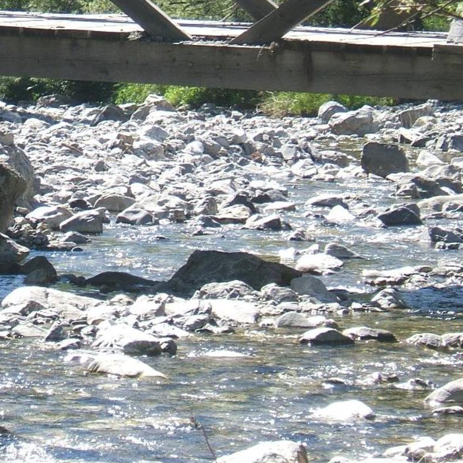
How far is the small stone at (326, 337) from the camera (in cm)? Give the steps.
Opposite edges: (298, 340), (354, 341)
Actual size ≈ 34.1 cm
Size in the image = √((354 − 298)² + (341 − 340)²) = 56 px
Focal length ≈ 2770 px
Depth = focal length × actual size / size in the image = 2770 × 34.1 / 56 = 1686.7 cm
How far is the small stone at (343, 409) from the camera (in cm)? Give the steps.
Opposite edges: (312, 413), (373, 409)
Actual size ≈ 30.0 cm
Size in the image = √((373 − 312)² + (413 − 409)²) = 61 px
Depth = focal length × actual size / size in the image = 2770 × 30.0 / 61 = 1362.3 cm
